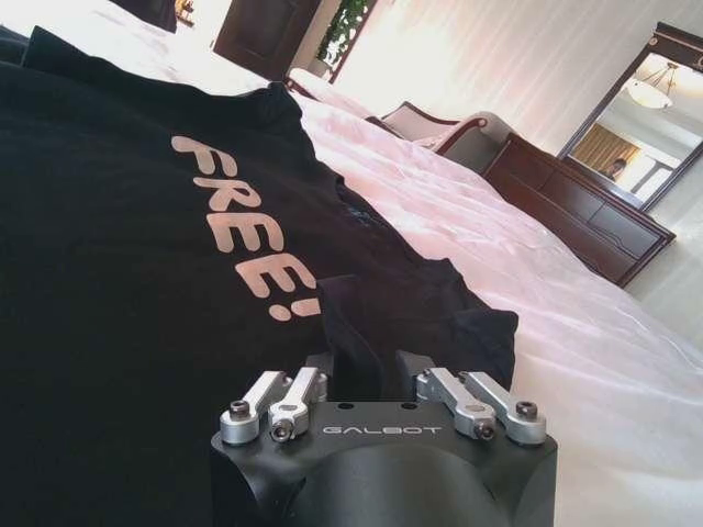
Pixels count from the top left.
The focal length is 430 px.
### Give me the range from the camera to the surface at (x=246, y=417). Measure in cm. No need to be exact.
~12 cm

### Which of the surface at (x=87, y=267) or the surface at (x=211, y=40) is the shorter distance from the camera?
the surface at (x=87, y=267)

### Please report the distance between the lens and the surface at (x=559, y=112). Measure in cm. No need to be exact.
~314 cm

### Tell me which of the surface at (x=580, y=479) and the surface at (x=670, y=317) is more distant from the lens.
the surface at (x=670, y=317)

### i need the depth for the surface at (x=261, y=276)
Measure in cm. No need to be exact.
~28 cm

